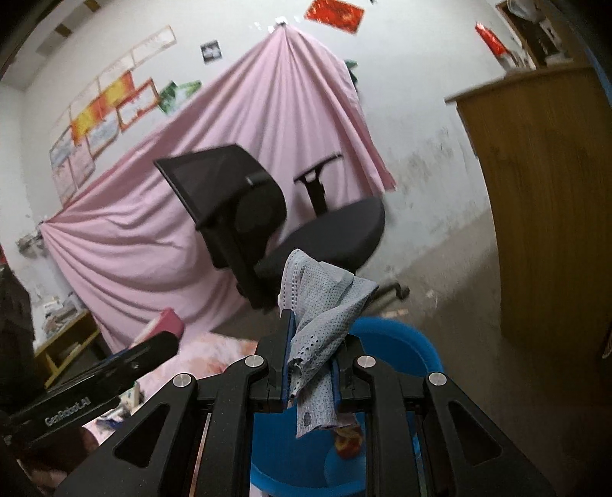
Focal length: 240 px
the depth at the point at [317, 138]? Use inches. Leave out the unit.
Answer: 39.1
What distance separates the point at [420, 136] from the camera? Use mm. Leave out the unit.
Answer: 1082
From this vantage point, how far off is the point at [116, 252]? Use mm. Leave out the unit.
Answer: 922
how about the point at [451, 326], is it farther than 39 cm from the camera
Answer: yes
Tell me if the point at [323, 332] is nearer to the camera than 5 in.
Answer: yes
